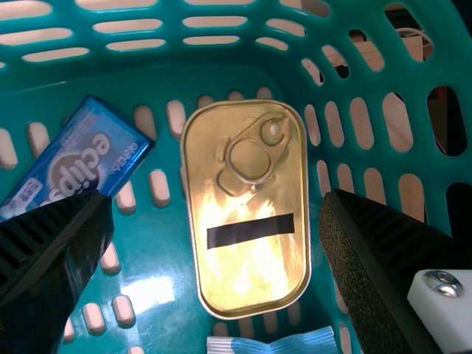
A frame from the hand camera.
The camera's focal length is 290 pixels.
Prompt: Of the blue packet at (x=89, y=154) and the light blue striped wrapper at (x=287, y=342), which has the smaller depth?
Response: the blue packet

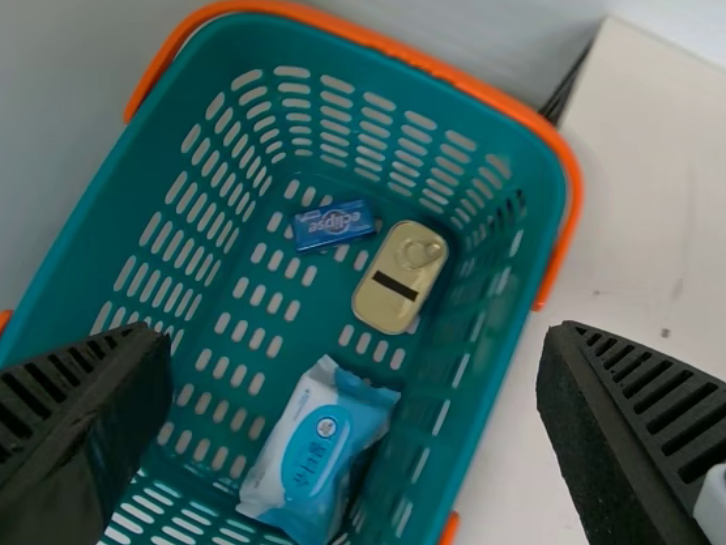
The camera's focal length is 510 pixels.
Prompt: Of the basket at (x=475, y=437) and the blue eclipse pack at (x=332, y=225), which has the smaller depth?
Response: the basket

